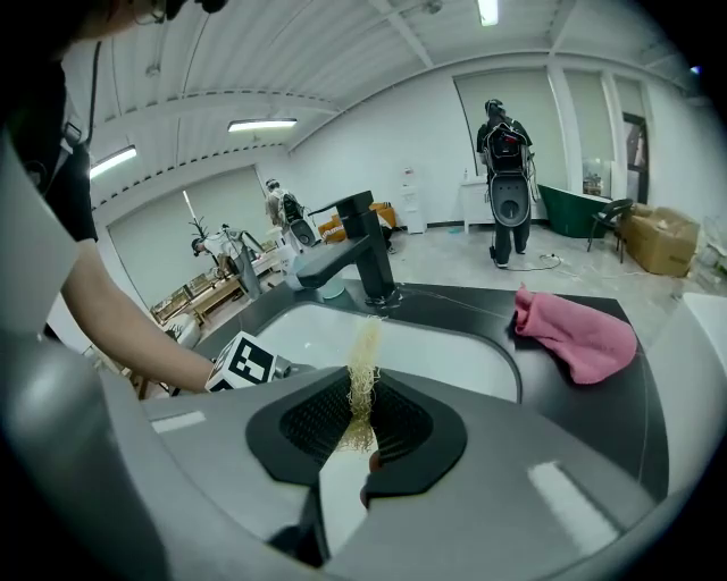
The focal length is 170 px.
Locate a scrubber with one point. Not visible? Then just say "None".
x=361, y=369

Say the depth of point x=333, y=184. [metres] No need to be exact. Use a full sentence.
The distance from the camera to point x=333, y=184 is 3.7 m.

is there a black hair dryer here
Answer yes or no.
no

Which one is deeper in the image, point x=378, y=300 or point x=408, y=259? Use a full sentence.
Looking at point x=408, y=259 and point x=378, y=300, the one further back is point x=408, y=259.

